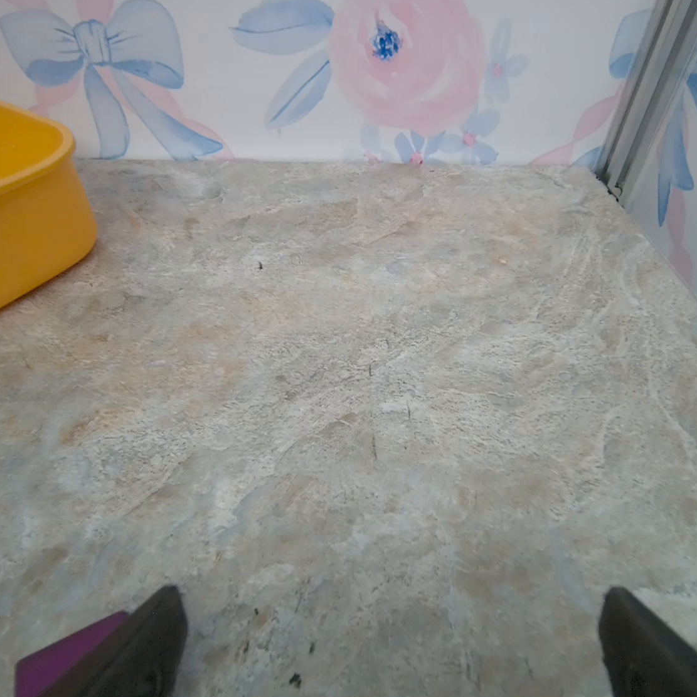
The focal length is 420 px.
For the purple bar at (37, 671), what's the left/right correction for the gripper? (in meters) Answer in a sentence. The lateral shift required before the jaws line up with the purple bar at (37, 671) is 0.122 m to the left.
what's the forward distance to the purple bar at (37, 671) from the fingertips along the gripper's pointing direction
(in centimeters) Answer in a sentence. In the gripper's forward direction, the gap from the tips to the purple bar at (37, 671) measures 2.1 cm.
